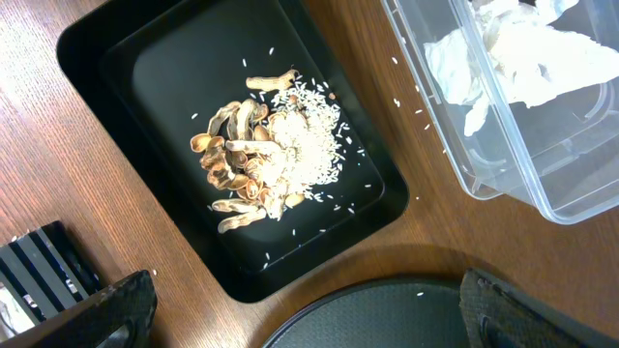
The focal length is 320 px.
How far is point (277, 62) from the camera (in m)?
0.29
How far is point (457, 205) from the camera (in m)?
0.32
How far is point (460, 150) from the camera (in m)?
0.31
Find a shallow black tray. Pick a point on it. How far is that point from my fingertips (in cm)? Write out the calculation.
Where the fingertips would meet: at (307, 286), depth ≈ 9.5 cm
Shallow black tray: at (153, 53), depth ≈ 28.4 cm
Ahead = object depth - fingertip depth = 28.4 - 9.5 = 18.9 cm
Right of the fingertips ≈ -14.2 cm
Down from the fingertips ≈ -14.5 cm
Distance = sqrt(ahead^2 + right^2 + down^2) = sqrt(18.9^2 + (-14.2)^2 + (-14.5)^2) = 27.7 cm
